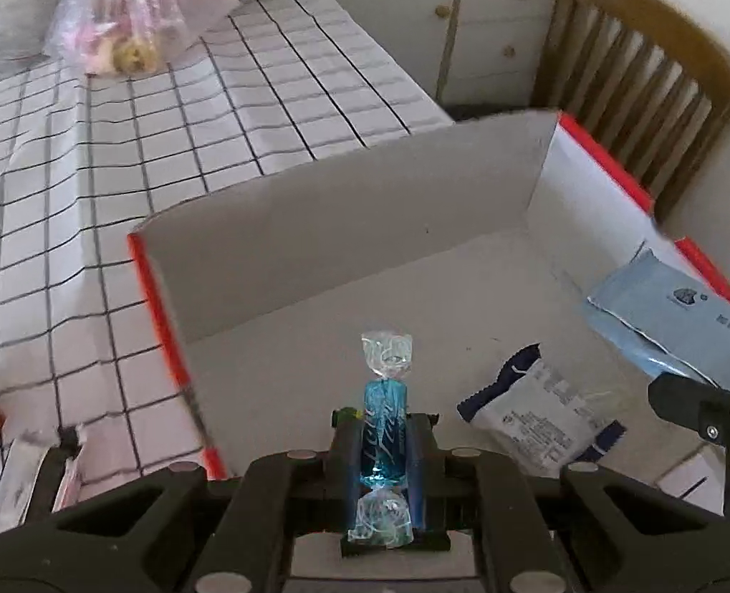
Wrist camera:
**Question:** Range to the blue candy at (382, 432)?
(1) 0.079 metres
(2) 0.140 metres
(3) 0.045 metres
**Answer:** 2

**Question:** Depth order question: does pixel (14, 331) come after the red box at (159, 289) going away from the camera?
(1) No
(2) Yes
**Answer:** 2

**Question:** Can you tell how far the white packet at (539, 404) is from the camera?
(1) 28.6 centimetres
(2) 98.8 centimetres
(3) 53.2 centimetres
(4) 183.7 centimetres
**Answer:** 1

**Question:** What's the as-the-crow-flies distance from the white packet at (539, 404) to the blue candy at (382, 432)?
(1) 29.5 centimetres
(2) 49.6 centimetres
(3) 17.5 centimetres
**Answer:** 3

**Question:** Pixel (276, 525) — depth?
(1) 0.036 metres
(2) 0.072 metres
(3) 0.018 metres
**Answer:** 2

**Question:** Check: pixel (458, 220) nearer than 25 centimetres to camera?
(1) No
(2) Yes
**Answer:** 1

